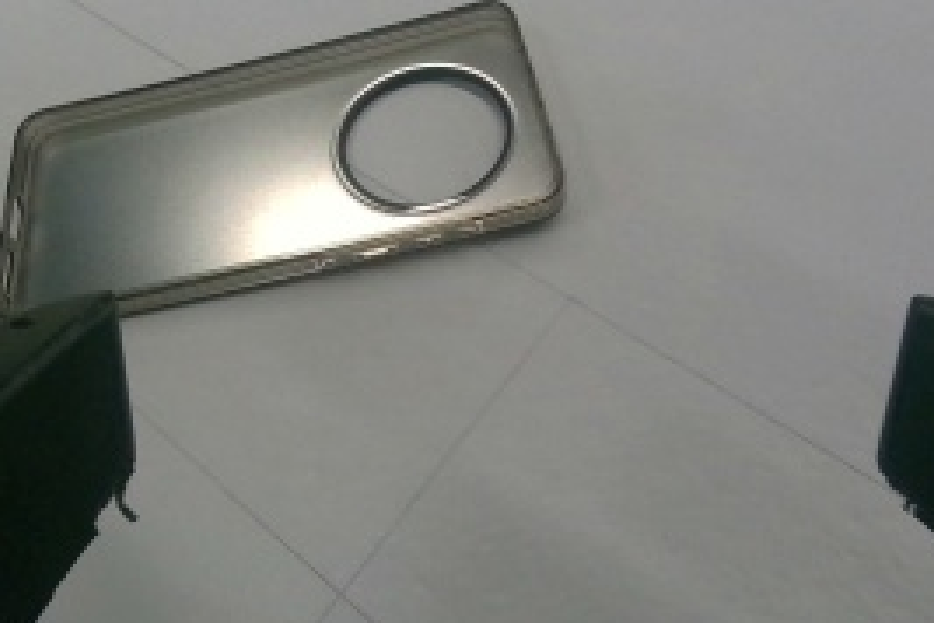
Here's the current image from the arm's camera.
### Let me know the length of the phone case. Measure in centimeters.
About 17.3 cm.

### How far is the phone case from where the picture was taken, in centimeters?
About 23.9 cm.

